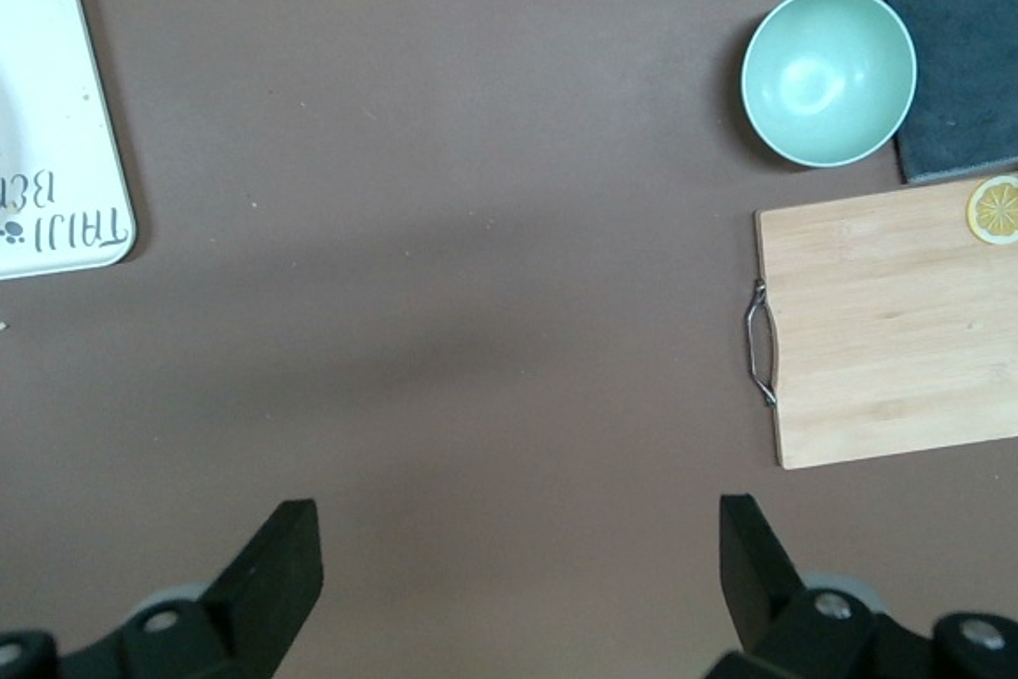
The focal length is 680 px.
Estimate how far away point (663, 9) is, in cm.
55.4
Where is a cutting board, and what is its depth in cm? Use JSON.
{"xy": [908, 322], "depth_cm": 58.9}
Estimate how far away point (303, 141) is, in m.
0.57
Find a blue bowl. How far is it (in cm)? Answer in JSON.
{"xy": [830, 67], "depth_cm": 55.2}
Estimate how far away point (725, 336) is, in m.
0.60
